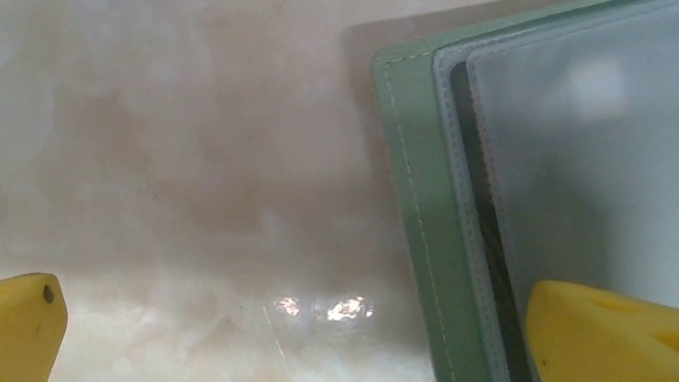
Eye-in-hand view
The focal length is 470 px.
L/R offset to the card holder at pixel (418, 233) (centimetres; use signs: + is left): -2.7
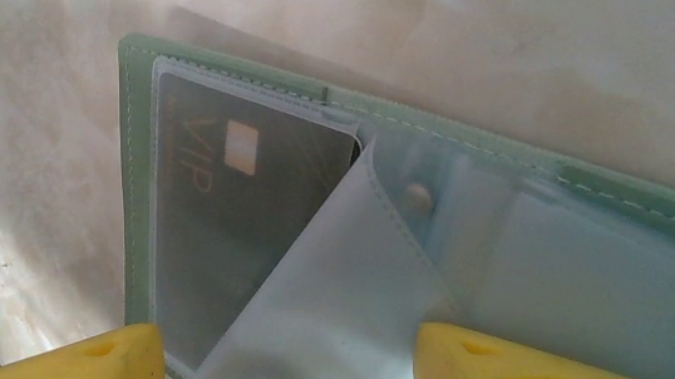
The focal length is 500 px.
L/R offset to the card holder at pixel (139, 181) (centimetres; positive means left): 4.0
